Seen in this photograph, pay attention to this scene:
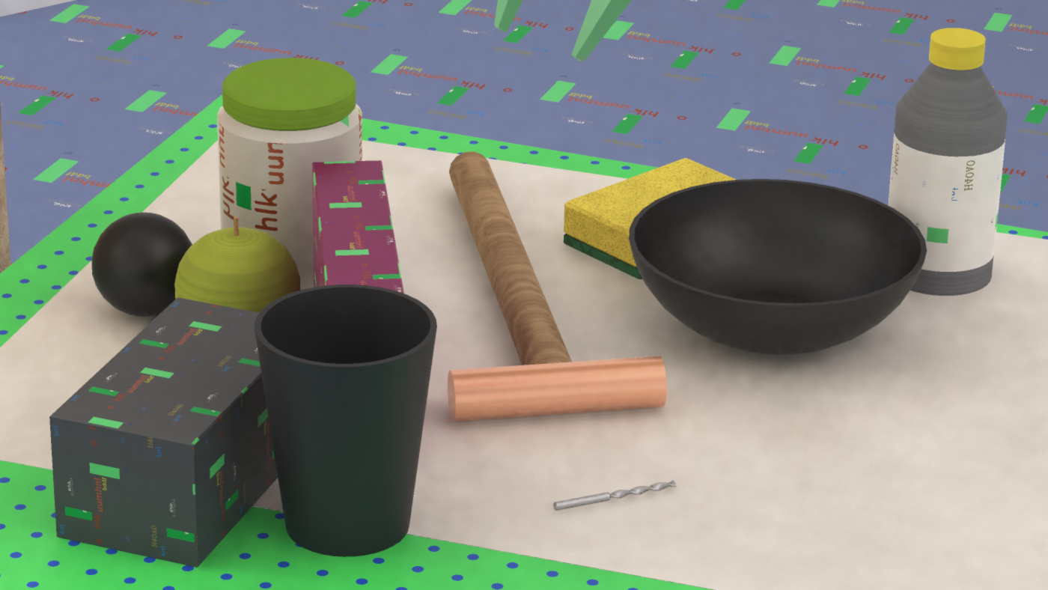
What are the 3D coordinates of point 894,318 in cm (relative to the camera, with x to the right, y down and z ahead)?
(20.5, 1.3, 164.5)

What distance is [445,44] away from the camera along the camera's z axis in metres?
4.452

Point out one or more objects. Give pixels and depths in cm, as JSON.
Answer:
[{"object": "bowl", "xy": [776, 262], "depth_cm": 167.9}, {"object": "box", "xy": [166, 438], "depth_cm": 137.2}]

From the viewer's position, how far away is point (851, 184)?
13.186 feet

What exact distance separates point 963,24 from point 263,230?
3067 mm

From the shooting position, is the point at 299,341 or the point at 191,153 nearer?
the point at 299,341

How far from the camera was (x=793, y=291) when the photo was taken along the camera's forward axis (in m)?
1.663

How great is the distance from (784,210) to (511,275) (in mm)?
168

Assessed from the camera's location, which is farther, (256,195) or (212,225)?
(212,225)

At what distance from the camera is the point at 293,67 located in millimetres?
1656

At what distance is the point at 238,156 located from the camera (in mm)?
1624

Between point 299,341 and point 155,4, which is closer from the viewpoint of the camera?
point 299,341

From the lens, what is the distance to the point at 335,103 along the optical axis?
161.6 cm

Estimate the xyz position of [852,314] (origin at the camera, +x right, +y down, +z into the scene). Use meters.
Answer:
(0.172, 0.010, 1.555)

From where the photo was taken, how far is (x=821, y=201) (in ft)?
5.508

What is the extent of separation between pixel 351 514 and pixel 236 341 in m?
0.120

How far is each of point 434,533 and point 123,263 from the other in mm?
274

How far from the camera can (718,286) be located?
5.460 feet
